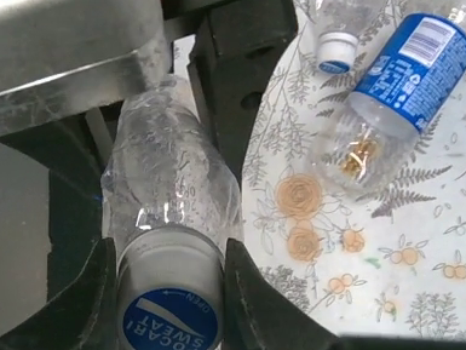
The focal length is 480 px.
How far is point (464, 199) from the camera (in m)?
0.36
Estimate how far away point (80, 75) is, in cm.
7.0
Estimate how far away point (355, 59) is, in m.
0.41
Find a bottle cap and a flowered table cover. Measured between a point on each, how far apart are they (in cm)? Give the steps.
Bottle cap: pixel (335, 50), depth ≈ 37.3 cm
Flowered table cover: pixel (456, 254), depth ≈ 36.0 cm
Gap across the image ≈ 18.2 cm
Depth gap = 37.3 - 36.0 = 1.3 cm
Total distance = √(gap across the image² + depth gap²) = √(18.2² + 1.3²) = 18.2 cm
